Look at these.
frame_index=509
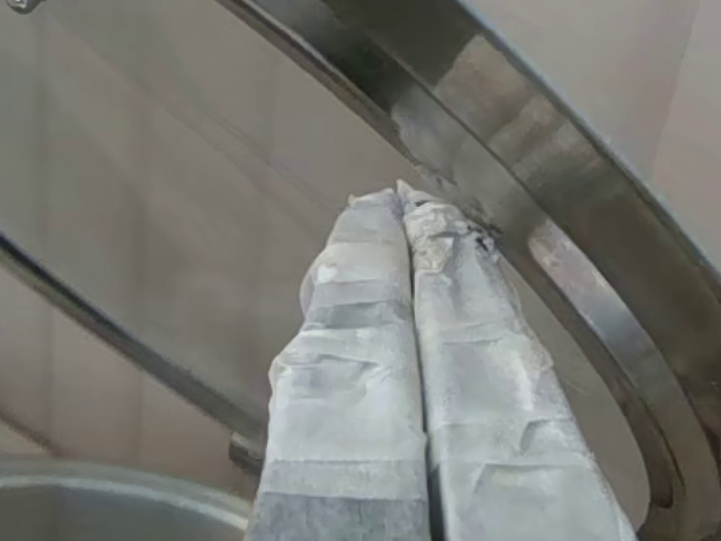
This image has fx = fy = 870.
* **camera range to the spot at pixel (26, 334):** 52.4 cm
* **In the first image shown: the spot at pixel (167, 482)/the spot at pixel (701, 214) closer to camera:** the spot at pixel (701, 214)
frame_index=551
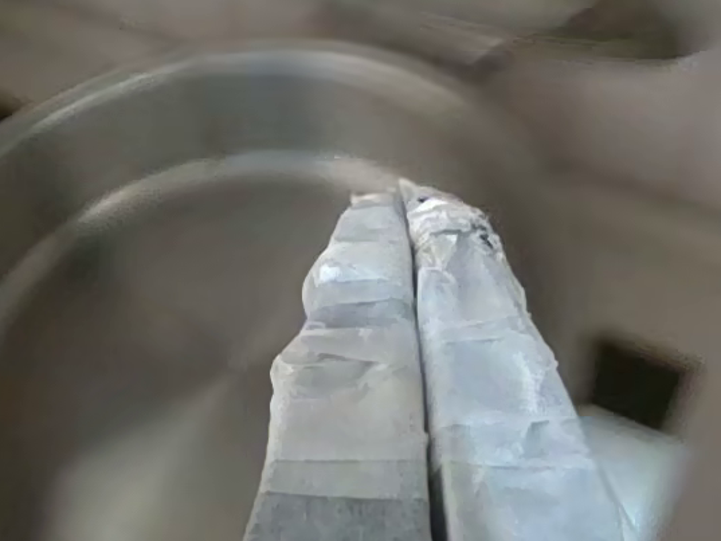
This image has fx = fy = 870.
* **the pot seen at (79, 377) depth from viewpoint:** 45.1 cm
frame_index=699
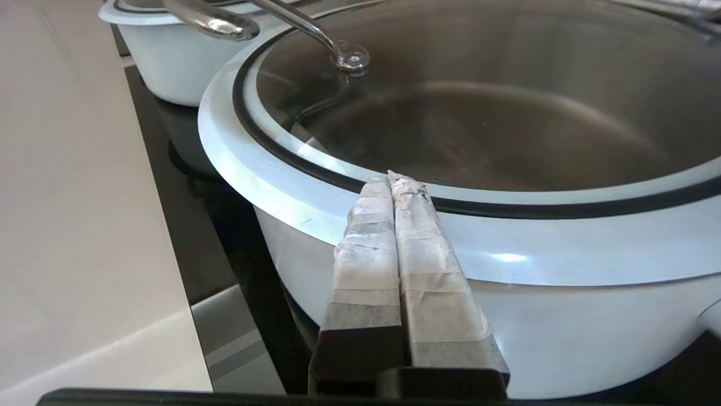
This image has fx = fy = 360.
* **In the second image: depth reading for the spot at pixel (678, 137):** 44.1 cm
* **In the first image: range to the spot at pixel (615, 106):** 30.0 cm
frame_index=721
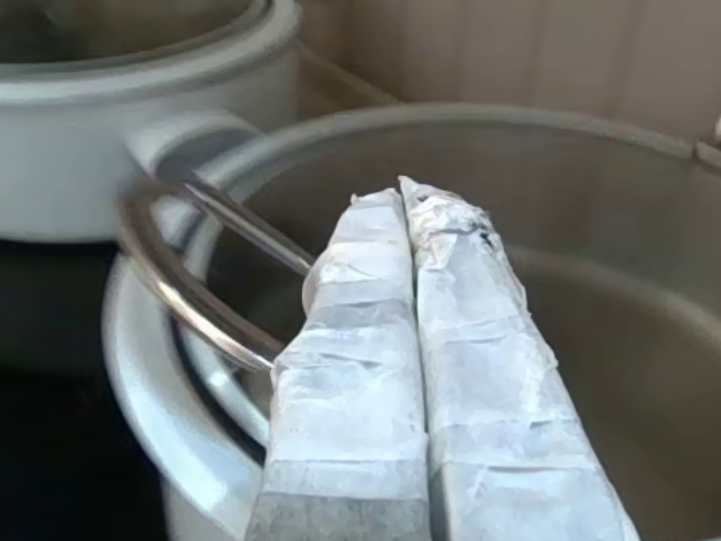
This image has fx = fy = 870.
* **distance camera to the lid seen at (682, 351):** 45.8 cm
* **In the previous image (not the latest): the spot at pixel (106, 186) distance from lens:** 35.7 cm
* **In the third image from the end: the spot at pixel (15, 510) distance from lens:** 40.6 cm
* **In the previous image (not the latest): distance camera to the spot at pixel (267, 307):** 24.8 cm
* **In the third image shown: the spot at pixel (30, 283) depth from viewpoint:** 26.8 cm
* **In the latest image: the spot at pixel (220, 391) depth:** 29.9 cm
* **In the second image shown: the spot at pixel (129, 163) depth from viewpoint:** 48.2 cm
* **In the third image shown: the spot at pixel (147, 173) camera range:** 36.7 cm
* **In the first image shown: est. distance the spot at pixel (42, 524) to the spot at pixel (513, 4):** 29.2 cm
